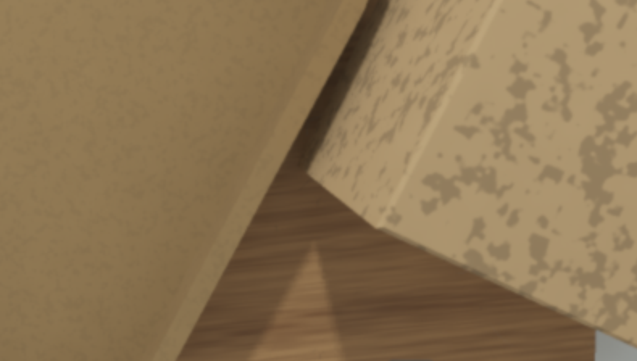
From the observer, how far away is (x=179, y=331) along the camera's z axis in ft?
0.546

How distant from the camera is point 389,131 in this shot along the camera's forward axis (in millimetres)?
125

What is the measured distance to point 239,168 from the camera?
19.2 cm

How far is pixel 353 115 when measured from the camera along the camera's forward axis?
158 millimetres

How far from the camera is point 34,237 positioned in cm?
18.3

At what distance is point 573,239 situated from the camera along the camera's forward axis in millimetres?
114

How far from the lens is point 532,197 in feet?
0.364

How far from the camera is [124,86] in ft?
0.598
